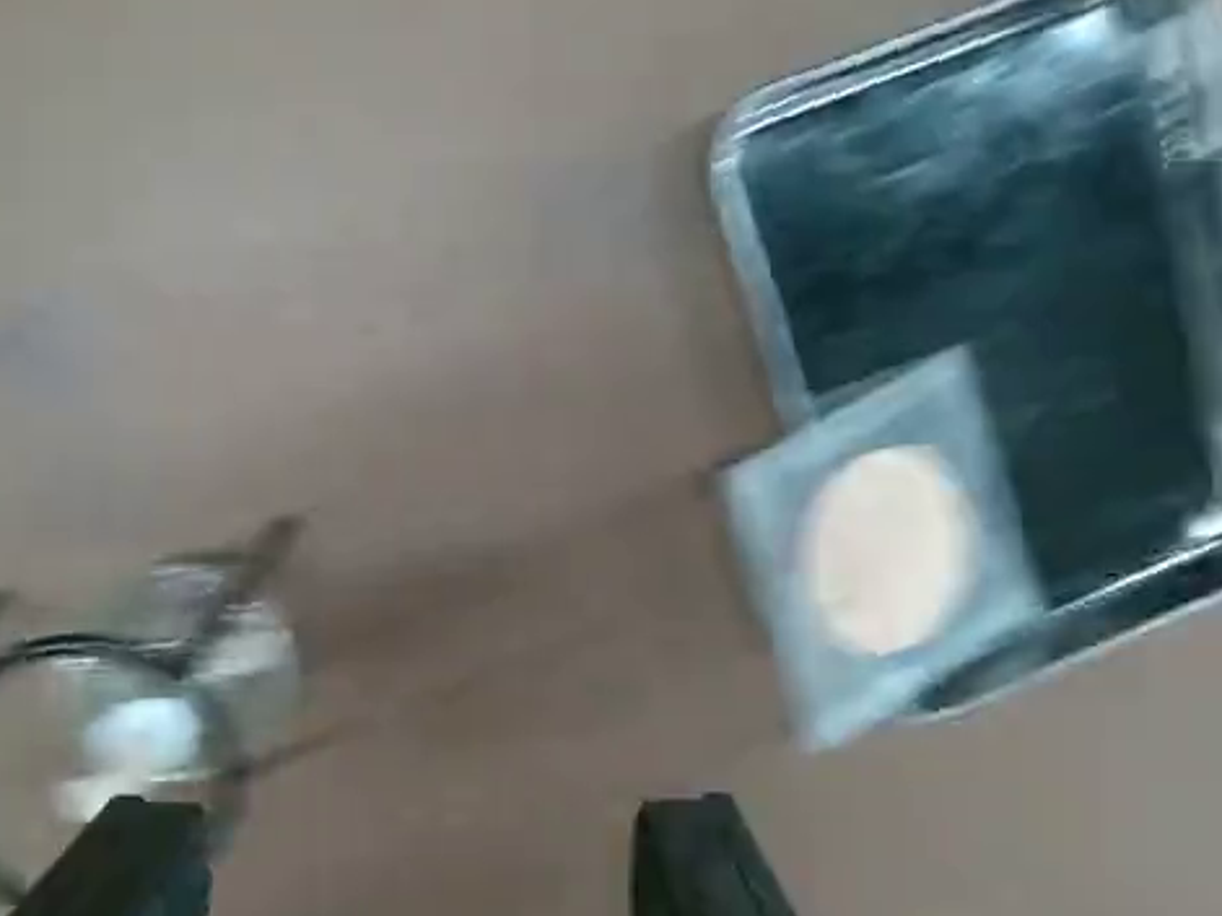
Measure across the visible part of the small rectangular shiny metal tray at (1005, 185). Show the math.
Physical span ≈ 26.6 cm
Edge pixels: (934, 28), (1153, 619)
Span in the image = √((1153 − 934)² + (619 − 28)²) = 630 px
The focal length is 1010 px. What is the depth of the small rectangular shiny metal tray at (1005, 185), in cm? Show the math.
Depth = focal length × physical span / span in the image = 1010 × 26.6 / 630 = 42.6 cm
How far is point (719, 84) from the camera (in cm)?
37.8
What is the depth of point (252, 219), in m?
0.363
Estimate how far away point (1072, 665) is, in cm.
44.4
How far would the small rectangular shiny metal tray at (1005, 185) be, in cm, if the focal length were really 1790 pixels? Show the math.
Depth = focal length × physical span / span in the image = 1790 × 26.6 / 630 = 75.6 cm
